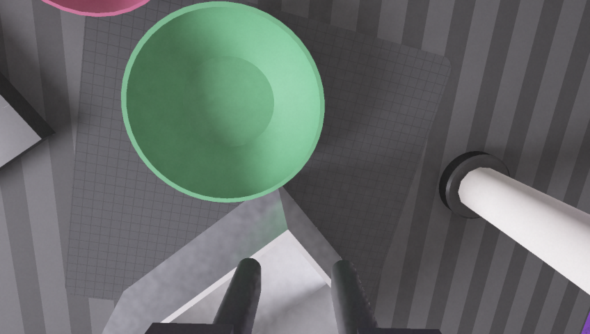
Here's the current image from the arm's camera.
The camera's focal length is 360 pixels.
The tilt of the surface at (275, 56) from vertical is 45 degrees.
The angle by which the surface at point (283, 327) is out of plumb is 0 degrees.
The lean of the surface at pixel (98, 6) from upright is 31 degrees.
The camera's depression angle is 71 degrees.
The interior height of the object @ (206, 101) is 5.6 centimeters.
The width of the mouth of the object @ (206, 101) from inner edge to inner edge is 19.0 centimeters.
